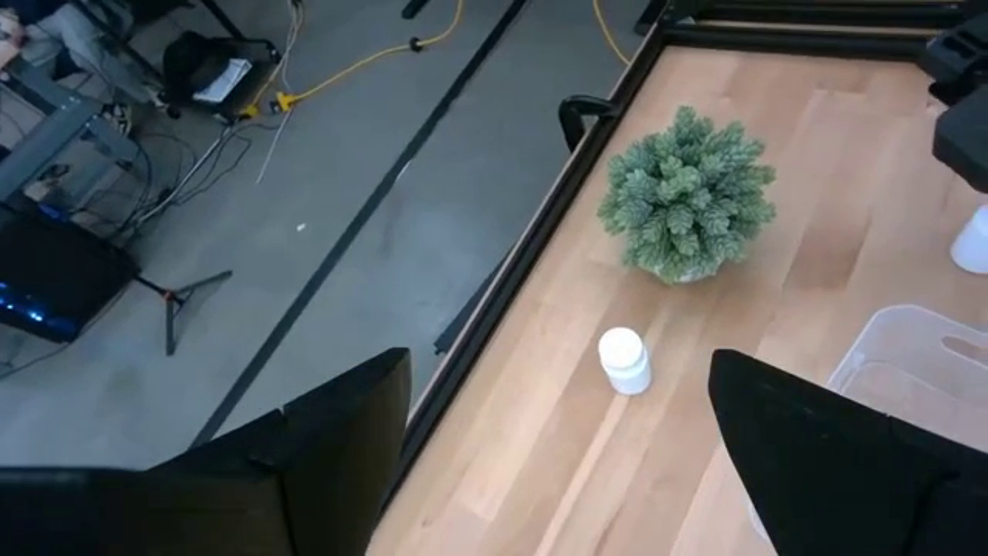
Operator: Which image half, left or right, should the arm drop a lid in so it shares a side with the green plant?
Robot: right
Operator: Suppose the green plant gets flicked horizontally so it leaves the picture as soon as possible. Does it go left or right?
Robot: right
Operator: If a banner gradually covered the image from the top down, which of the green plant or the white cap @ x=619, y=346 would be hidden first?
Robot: the green plant
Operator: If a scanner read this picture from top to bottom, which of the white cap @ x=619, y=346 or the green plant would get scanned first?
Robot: the green plant
